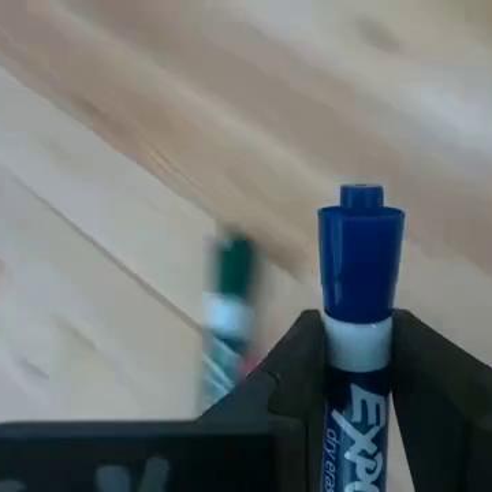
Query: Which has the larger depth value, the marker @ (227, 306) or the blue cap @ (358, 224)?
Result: It would be the marker.
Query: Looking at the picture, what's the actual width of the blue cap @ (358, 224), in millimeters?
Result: I'd put it at 16 millimeters.
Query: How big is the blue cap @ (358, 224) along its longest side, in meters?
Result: around 0.028 meters
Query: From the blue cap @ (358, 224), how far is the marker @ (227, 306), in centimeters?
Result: Around 11.6 centimeters.
